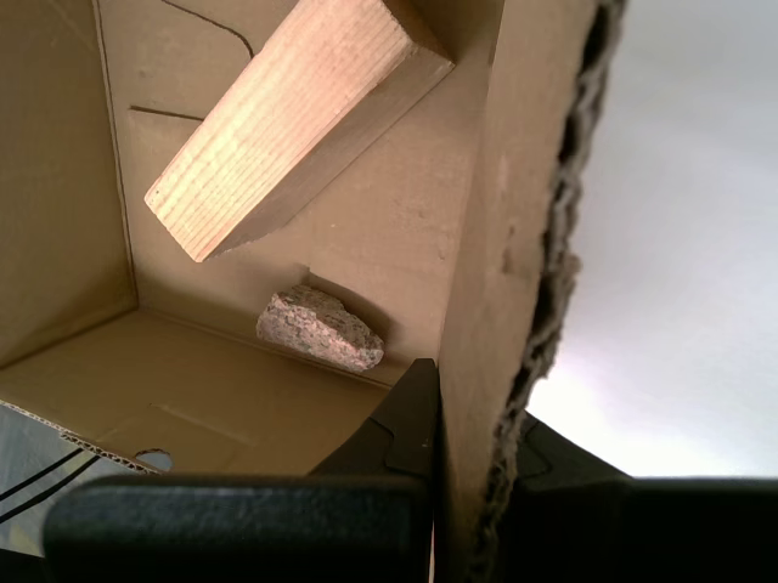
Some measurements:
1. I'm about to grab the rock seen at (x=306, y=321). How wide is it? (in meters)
0.032m, roughly.
